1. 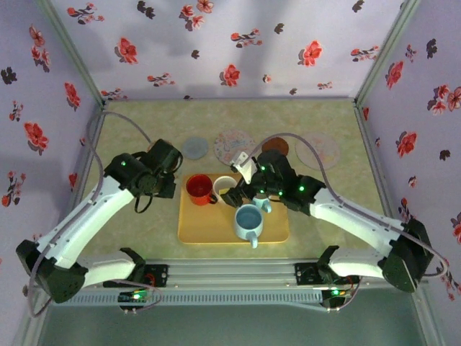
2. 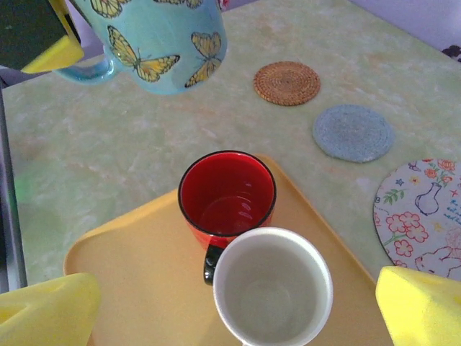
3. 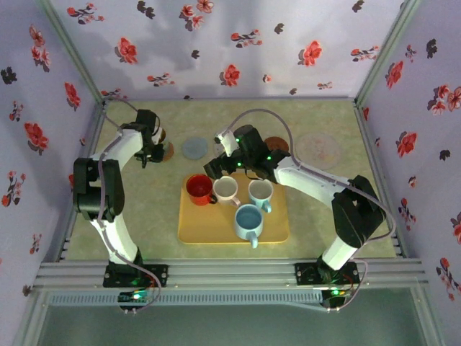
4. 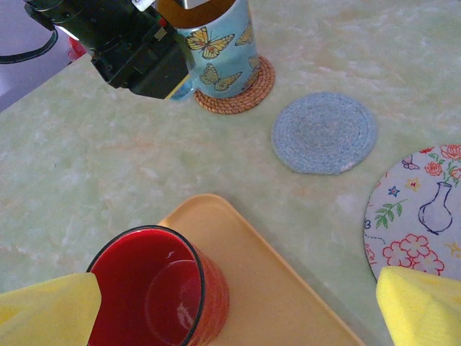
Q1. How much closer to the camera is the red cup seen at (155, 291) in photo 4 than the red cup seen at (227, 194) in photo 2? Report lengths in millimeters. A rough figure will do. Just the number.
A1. 74

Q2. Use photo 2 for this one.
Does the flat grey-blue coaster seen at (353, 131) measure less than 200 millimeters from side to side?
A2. Yes

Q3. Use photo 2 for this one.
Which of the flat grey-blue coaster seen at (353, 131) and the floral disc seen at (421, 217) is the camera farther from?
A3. flat grey-blue coaster

